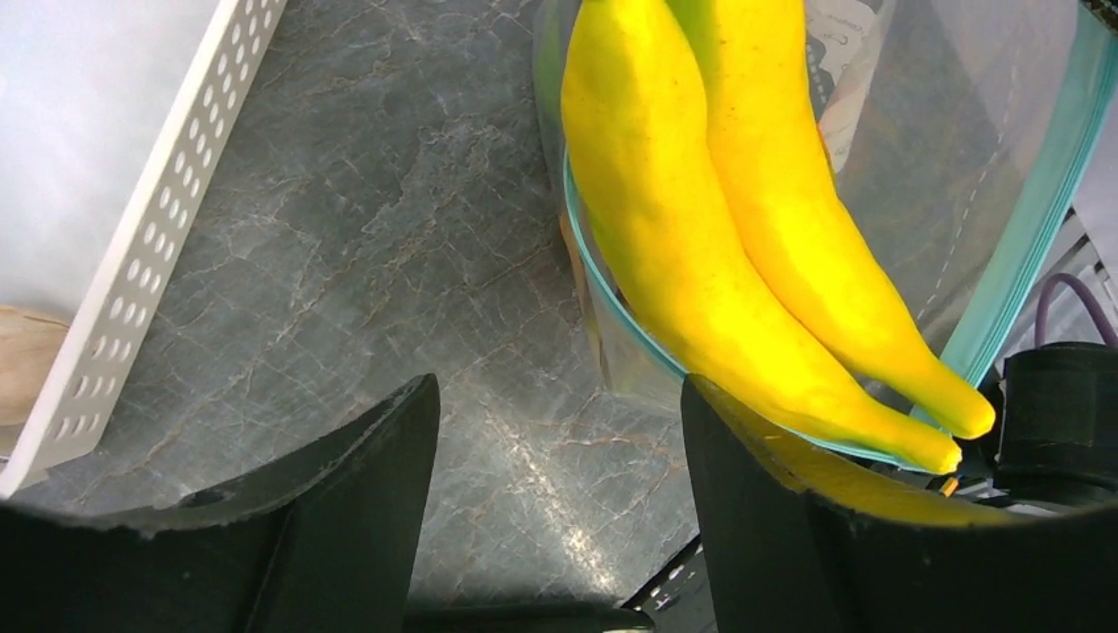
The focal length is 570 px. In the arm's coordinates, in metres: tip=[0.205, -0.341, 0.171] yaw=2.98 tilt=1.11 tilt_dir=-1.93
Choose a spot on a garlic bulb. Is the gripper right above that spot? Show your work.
Garlic bulb: at (33, 332)
Going straight down, the gripper lands at: (450, 407)
Error right in the image ≈ -0.160 m
Error up in the image ≈ 0.024 m
Image right, in the arm's axes = (cos(yaw), sin(yaw)) = (cos(2.98), sin(2.98)) = (-0.987, 0.161)
Image up, in the arm's axes = (-sin(yaw), cos(yaw)) = (-0.161, -0.987)
Move = error right × image right + error up × image up = -0.160 × (-0.987, 0.161) + 0.024 × (-0.161, -0.987) = (0.154, -0.049) m
Target = tip + move = (0.205, -0.341) + (0.154, -0.049) = (0.359, -0.390) m
Distance to move = √(0.154² + (-0.049)²) = 0.162 m
Lined up (within 0.02 m)? 0.162 ≥ 0.02, so no
